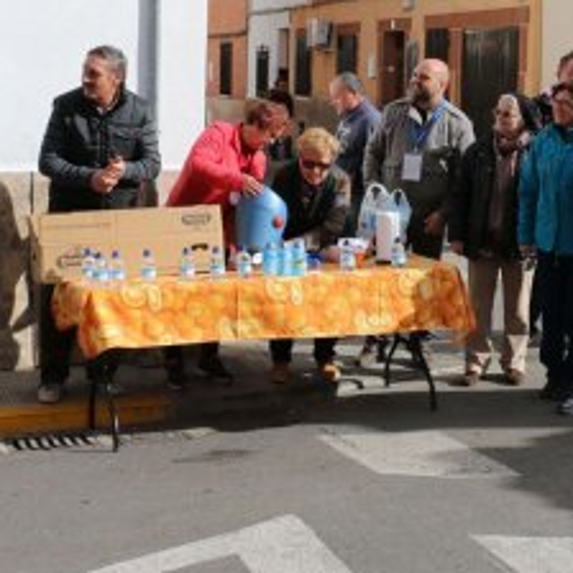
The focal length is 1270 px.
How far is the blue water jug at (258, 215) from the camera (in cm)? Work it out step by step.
Edges: (262, 186), (262, 252)
Physical span ≈ 34.9 cm
Span in the image = 252 - 186 = 66 px
Distance = focal length · physical span / span in the image = 1270 · 34.9 / 66 = 671.6 cm
